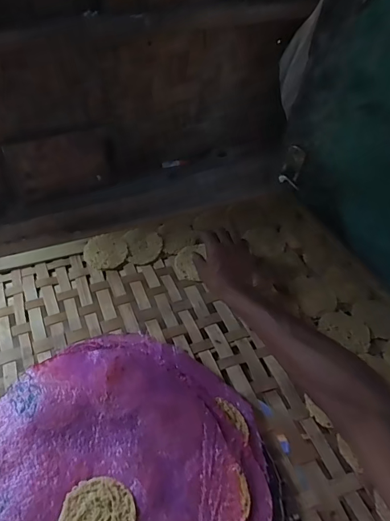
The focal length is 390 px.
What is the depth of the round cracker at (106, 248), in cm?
74.0
